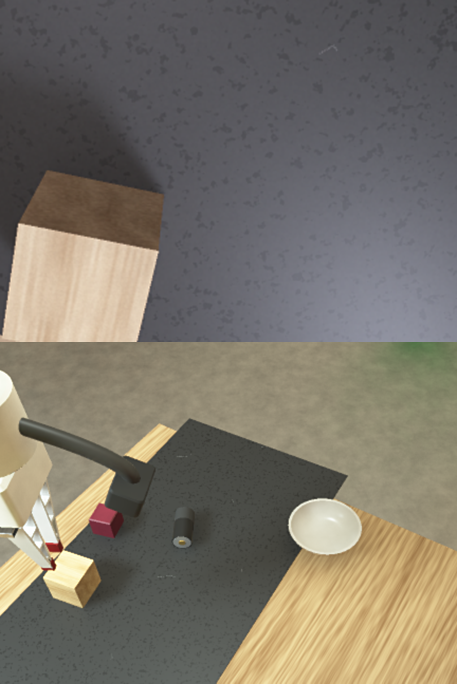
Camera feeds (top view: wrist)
A straight line from the spot at pixel column 43, row 307 to the block at column 83, row 266 would be 2 centimetres long.
From the viewpoint of this photo, the block at column 83, row 266 is 21 centimetres away.
Depth comparison of the spot at pixel column 430, row 327 and the spot at pixel column 401, row 71: the farther is the spot at pixel column 430, row 327.
In the real scene, the spot at pixel column 285, row 266 and the spot at pixel column 39, row 170 are separated by 10 centimetres, point to point.
